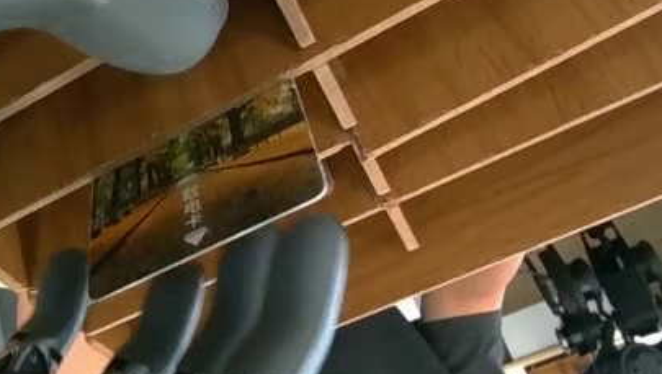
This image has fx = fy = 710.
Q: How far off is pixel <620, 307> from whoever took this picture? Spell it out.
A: one thousand nine hundred four millimetres
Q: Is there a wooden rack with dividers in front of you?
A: Yes, there is.
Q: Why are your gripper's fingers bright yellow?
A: They aren't yellow; the gripper's fingers are a bluish grey.
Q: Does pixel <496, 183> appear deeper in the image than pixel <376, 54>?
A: yes
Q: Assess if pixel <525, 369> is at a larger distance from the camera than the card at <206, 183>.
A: yes
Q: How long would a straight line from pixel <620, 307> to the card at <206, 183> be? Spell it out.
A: one thousand nine hundred thirty-five millimetres
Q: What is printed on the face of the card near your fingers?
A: It shows an autumn-looking scene with trees, along with some white characters and a white symbol.
